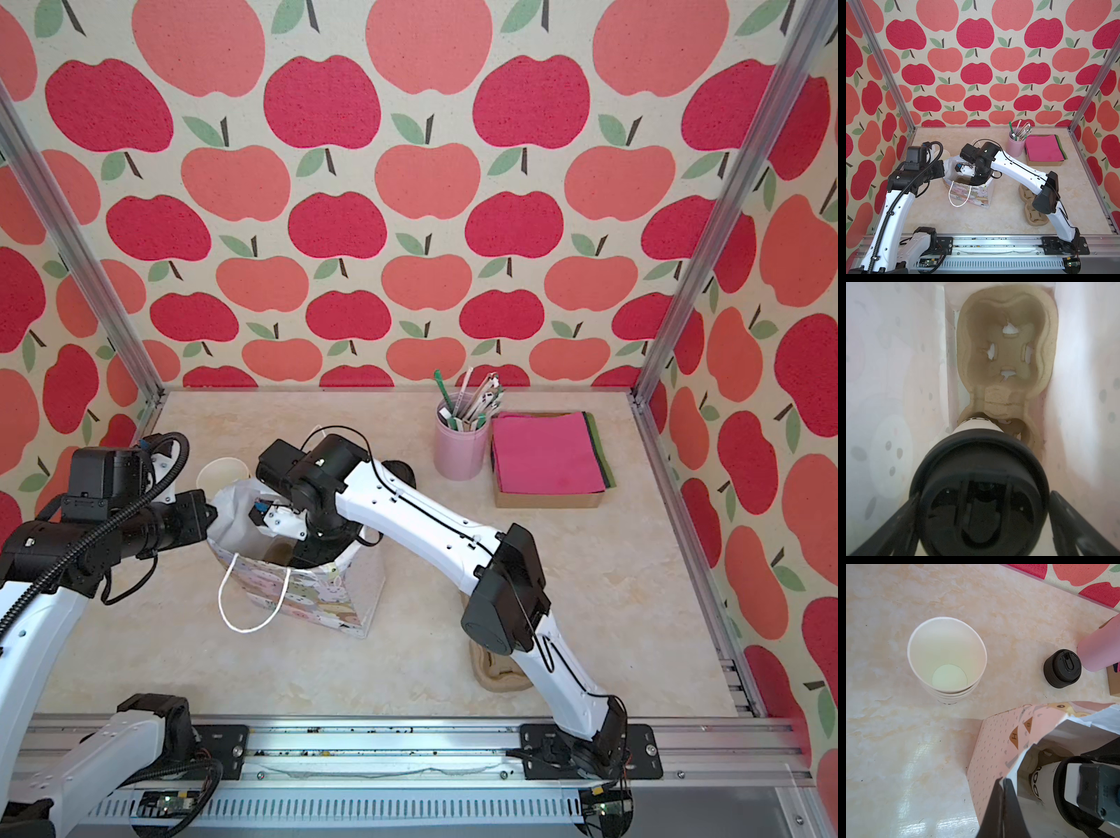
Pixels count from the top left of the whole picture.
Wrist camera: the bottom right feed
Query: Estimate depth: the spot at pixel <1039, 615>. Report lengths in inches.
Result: 16.9
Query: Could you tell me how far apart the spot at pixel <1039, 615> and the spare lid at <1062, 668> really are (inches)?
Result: 7.1
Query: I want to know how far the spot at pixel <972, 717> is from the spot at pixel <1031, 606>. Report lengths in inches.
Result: 13.7
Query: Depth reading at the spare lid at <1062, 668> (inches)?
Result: 13.8
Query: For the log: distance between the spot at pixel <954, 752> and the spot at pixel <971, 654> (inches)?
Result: 7.3
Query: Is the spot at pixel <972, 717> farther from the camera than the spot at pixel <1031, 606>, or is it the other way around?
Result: spot at pixel <1031, 606>
